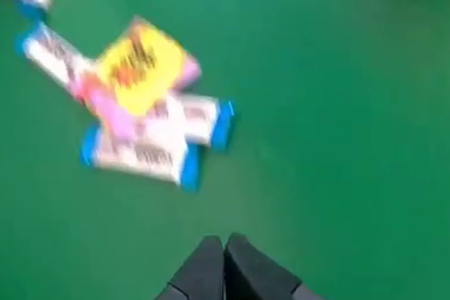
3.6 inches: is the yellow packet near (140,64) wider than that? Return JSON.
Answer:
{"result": false}
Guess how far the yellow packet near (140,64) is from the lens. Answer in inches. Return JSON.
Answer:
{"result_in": 11.6}
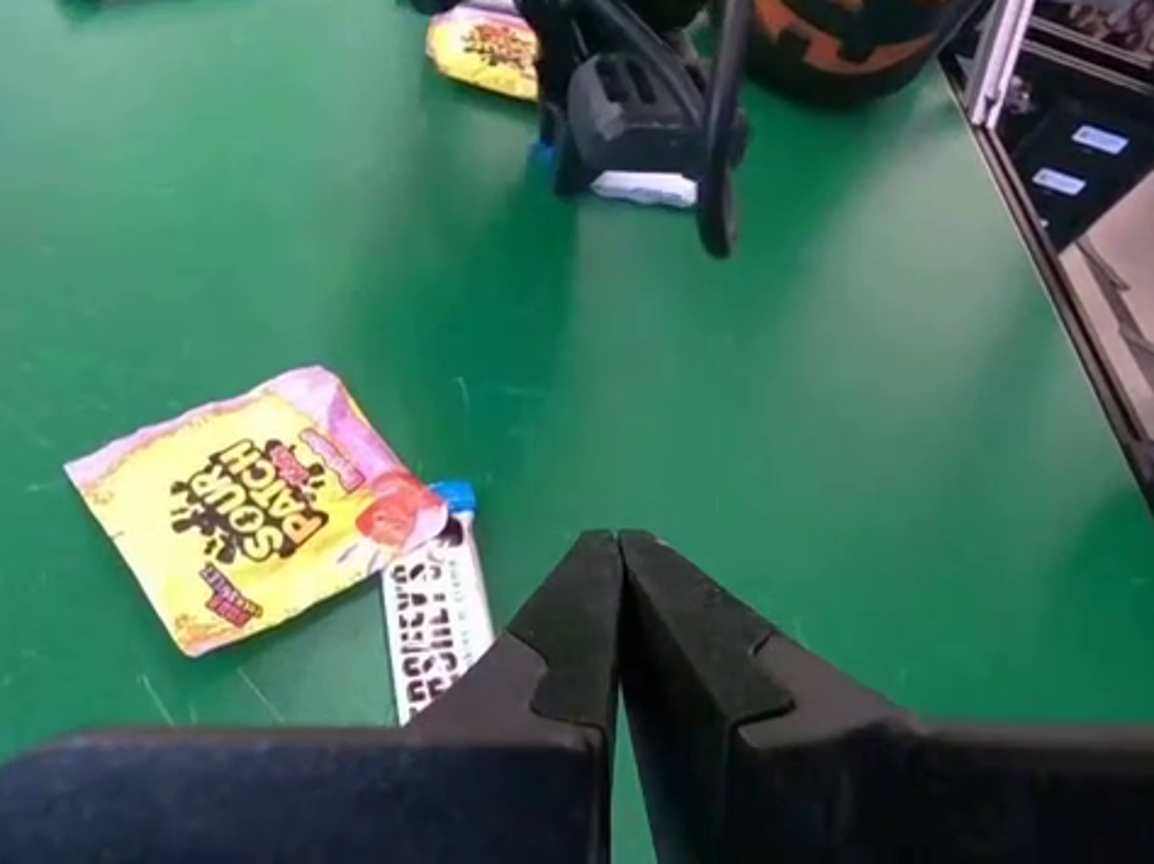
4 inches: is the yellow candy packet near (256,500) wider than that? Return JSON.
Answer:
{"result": false}
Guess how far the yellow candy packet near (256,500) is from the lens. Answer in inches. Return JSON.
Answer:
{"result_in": 8.6}
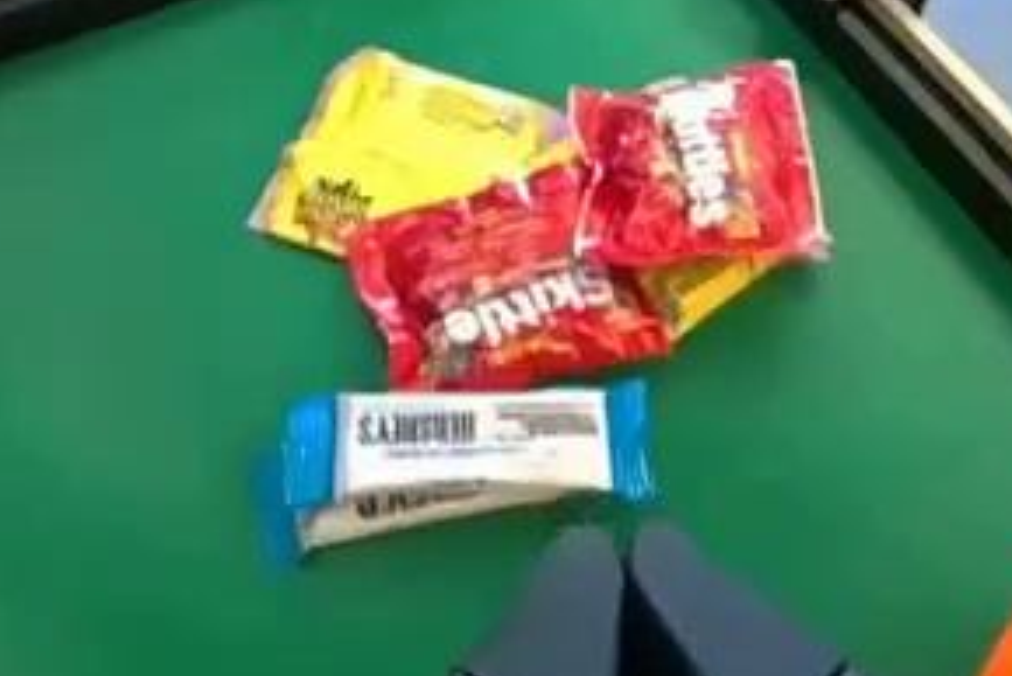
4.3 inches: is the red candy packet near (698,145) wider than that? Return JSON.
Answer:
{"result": false}
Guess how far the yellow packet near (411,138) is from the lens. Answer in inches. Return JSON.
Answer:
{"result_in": 14.3}
